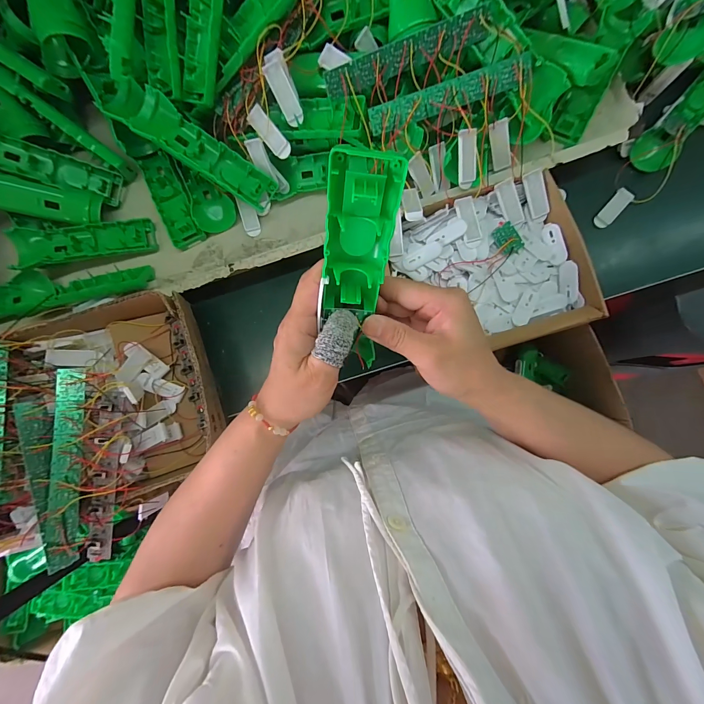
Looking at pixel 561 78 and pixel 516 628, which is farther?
pixel 561 78

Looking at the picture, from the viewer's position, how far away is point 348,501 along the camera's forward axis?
23.3 cm

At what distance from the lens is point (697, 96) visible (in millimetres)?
375

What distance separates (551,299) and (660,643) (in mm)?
313

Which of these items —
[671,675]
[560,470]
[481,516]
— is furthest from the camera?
[560,470]

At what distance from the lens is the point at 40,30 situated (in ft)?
1.03

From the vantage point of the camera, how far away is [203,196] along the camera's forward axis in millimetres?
409

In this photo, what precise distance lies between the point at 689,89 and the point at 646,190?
11.2 centimetres

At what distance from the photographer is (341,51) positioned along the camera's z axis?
1.083 ft

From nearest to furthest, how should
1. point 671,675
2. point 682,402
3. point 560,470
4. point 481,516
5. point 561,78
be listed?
1. point 671,675
2. point 481,516
3. point 560,470
4. point 561,78
5. point 682,402

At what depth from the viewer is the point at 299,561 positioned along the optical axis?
0.20m

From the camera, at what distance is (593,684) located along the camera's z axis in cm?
13.7

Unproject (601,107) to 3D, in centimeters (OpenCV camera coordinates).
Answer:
(29.0, -28.4, 37.8)

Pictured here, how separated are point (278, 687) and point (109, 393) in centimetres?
31.2

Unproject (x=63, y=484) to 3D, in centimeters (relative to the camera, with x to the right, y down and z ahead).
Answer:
(-28.7, 13.1, 32.3)

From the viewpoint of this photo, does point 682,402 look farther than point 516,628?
Yes

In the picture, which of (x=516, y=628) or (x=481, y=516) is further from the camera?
(x=481, y=516)

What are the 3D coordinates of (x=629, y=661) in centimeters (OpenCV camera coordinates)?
(12.1, 13.5, 14.2)

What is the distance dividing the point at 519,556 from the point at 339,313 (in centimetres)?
18.1

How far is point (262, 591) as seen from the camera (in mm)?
191

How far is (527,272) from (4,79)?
612 mm

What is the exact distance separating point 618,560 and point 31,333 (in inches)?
21.65

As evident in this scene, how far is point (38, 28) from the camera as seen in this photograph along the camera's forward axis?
31.3 cm
